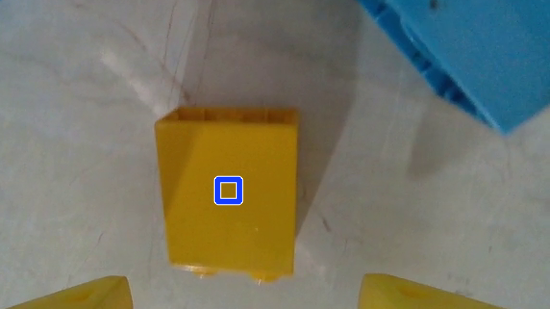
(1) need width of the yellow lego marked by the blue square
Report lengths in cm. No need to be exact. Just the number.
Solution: 3
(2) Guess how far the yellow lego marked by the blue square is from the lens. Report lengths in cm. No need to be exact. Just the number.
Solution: 9
